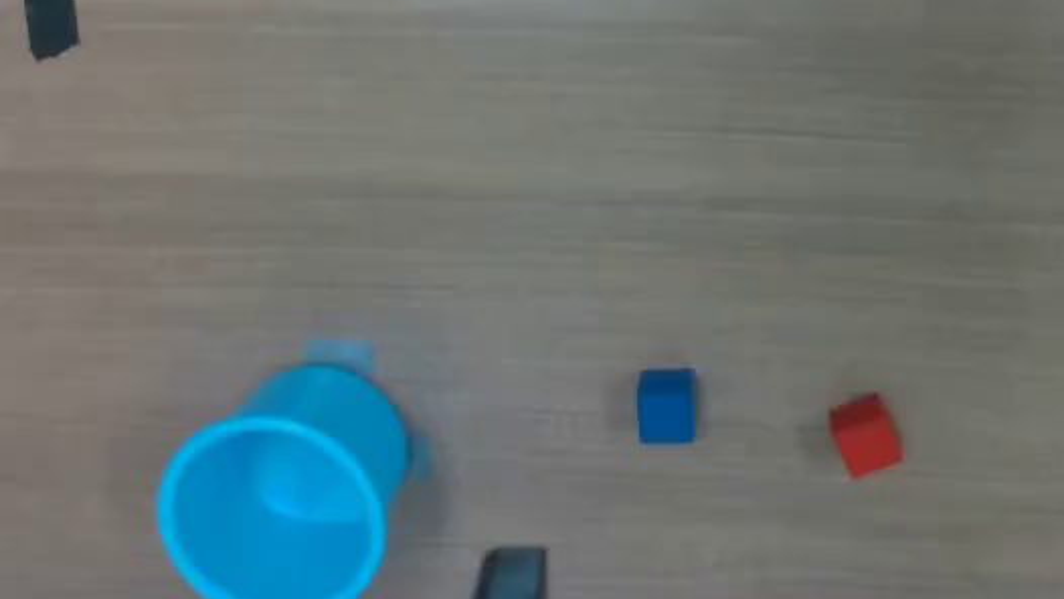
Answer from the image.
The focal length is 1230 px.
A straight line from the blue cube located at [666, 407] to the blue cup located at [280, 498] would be 202 millimeters long.
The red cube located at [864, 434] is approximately 29 millimeters in width.
